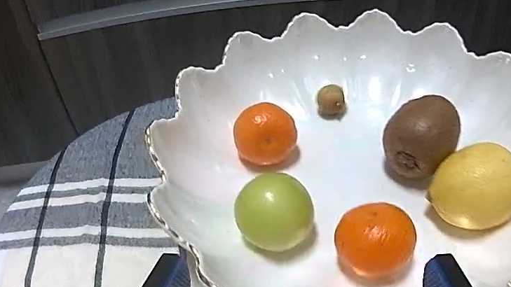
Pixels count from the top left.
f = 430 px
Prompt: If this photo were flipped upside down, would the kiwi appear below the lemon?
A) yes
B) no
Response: A) yes

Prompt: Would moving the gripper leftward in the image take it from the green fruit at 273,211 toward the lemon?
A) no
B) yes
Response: A) no

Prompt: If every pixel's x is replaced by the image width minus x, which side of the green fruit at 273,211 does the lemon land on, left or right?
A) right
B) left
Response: B) left

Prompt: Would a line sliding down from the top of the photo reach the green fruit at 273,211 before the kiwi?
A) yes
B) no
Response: B) no

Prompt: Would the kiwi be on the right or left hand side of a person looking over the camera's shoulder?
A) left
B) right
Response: B) right

